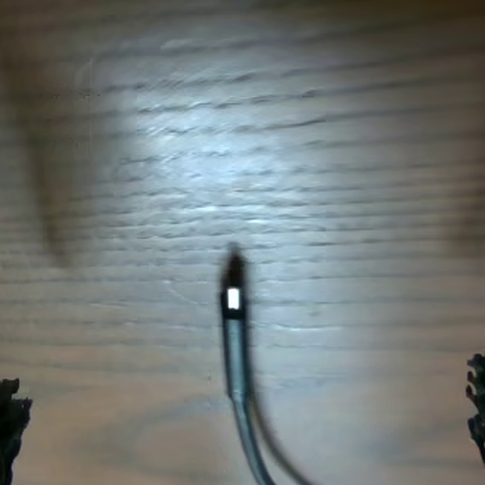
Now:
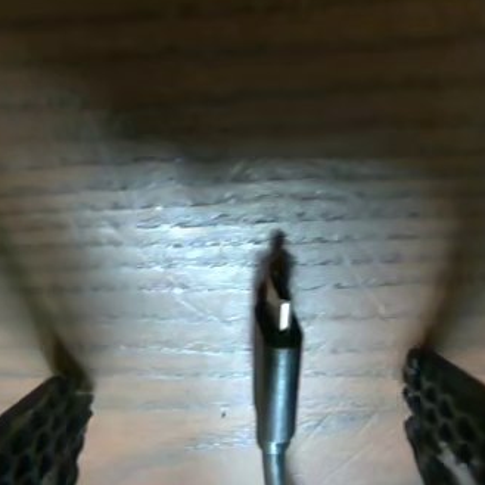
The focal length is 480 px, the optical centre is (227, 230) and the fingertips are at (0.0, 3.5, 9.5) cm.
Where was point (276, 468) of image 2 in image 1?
[243, 416]
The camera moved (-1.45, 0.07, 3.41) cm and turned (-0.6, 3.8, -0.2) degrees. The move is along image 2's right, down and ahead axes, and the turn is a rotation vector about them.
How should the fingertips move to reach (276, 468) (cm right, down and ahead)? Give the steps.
In image 1: (243, 416)
Lens distortion: small
Without the rotation = (243, 416) rotated by (0.6, -3.8, 0.2) degrees = (211, 410)
Disparity in x = 211 - 276 = -65 px
Pixels from centre = 211 - 227 = -16 px
Depth = (focal length * move right - pixels from centre * move ahead) / disparity = (480 * (-1.45) - (-16) * 3.41) / (-65) = (-696 - (-54.56)) / (-65) = -641.44 / (-65) = 9.9 cm
Right of the camera = (x - centre x) * depth / focal length = (276 - 227) * 9.9 / 480 = 1.0 cm
Down from the camera = (y - centre y) * depth / focal length = (468 - 230) * 9.9 / 480 = 4.9 cm
From the fingertips = (right, down, depth) - fingertips = (1.0, 4.9, 9.9) - (0.0, 3.5, 9.5) = (1.0, 1.4, 0.4) cm
If I closed now, would that point be between the fingertips? maybe
